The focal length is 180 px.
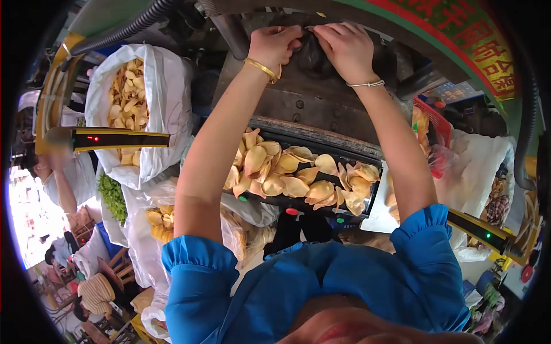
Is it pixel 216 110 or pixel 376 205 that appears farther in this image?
pixel 376 205

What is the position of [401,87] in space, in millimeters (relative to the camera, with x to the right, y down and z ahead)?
(308, -223, 330)

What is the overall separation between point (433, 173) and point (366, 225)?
337 mm

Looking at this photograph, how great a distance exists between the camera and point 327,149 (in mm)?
487

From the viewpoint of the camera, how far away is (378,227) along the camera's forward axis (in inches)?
22.23

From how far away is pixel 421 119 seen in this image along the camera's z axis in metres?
0.439

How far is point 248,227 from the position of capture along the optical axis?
74.9 cm

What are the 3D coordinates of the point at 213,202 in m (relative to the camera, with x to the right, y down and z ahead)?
(-0.098, 0.039, 0.243)

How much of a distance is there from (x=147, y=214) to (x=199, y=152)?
28.75 inches

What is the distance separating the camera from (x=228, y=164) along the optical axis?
0.261 meters

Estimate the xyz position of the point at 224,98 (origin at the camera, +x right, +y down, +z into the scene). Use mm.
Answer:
(-79, -109, 224)

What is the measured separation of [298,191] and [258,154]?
155 mm

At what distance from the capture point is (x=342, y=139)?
41.8 centimetres

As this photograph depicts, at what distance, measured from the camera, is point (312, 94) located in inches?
14.21

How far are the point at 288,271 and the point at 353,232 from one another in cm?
85.3

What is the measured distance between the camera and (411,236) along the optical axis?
194 millimetres

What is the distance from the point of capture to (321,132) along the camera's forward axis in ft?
1.365

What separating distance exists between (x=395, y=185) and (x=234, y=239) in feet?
1.719

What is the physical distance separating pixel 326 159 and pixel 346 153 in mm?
61

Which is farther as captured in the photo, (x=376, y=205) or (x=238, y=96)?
(x=376, y=205)
